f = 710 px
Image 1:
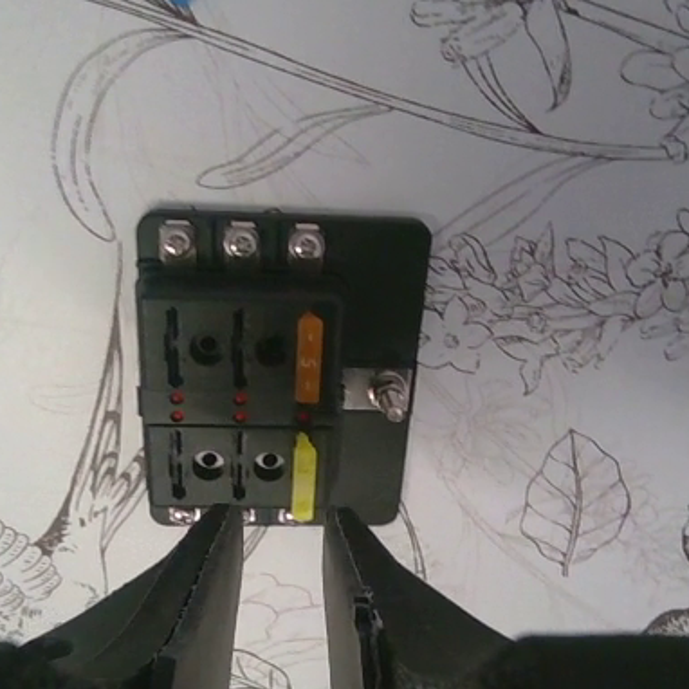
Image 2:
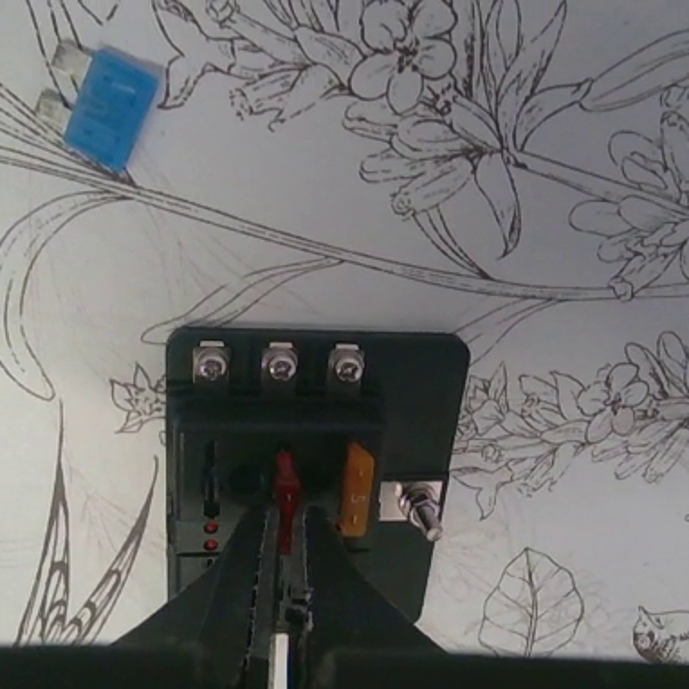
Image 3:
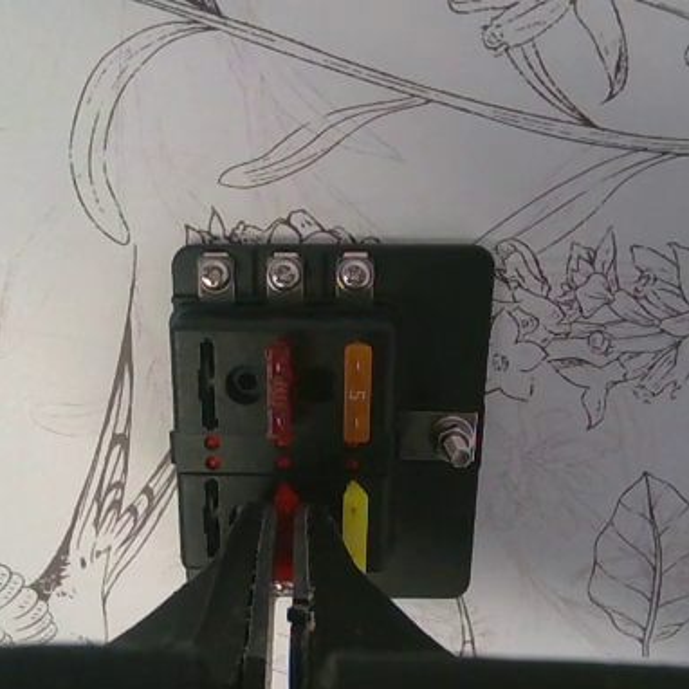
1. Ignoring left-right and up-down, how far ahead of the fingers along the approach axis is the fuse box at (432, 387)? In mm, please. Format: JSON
{"answer_mm": 29}
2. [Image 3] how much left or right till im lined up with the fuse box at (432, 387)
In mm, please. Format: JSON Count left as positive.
{"left_mm": -37}
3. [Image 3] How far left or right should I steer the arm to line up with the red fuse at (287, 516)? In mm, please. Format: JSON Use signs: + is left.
{"left_mm": -5}
